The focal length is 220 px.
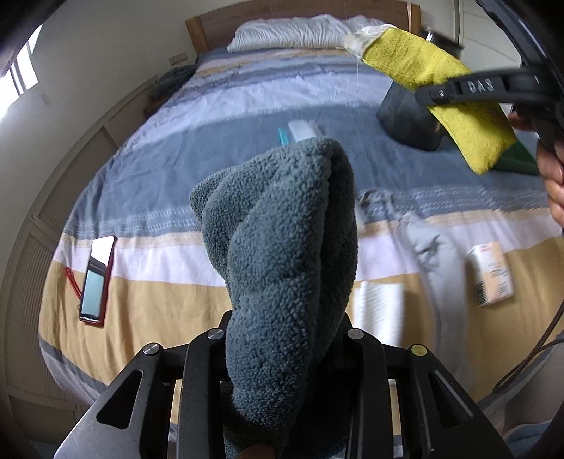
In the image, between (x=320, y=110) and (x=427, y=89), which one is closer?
(x=427, y=89)

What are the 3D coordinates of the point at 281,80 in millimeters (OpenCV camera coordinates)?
(-4, -547, 601)

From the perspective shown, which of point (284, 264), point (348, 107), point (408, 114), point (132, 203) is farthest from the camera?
point (348, 107)

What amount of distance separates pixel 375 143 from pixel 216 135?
0.326m

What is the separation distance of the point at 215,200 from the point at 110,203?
0.470 m

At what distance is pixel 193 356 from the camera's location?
6.5 centimetres

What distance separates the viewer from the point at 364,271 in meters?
0.218

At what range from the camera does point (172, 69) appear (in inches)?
48.97

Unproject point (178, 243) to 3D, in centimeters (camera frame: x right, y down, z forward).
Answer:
(-14.3, 0.5, 27.2)

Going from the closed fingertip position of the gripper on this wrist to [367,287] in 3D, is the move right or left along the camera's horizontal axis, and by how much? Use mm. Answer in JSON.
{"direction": "right", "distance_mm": 83}

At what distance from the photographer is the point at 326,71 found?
2.019 feet

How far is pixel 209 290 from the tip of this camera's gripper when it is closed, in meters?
0.134

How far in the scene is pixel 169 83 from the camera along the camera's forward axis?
3.921 ft

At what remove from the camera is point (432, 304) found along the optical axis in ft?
0.599

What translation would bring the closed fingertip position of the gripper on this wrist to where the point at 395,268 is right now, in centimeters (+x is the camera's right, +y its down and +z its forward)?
(12.3, -0.3, 8.2)

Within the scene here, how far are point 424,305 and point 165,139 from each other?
638 mm

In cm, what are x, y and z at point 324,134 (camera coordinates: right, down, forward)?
(7.5, -19.0, 35.5)

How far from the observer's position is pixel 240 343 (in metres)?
0.056

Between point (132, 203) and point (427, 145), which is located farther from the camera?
point (132, 203)

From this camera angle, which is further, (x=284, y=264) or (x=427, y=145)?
(x=427, y=145)

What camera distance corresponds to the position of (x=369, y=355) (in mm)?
66

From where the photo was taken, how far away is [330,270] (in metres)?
0.066

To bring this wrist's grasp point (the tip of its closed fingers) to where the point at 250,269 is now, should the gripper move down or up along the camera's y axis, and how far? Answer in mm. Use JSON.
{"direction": "up", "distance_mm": 26}

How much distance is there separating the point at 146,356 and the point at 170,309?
187 millimetres

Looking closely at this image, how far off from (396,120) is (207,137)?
0.386 m

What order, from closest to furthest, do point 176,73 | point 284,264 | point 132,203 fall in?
point 284,264 < point 132,203 < point 176,73

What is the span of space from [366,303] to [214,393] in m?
0.168
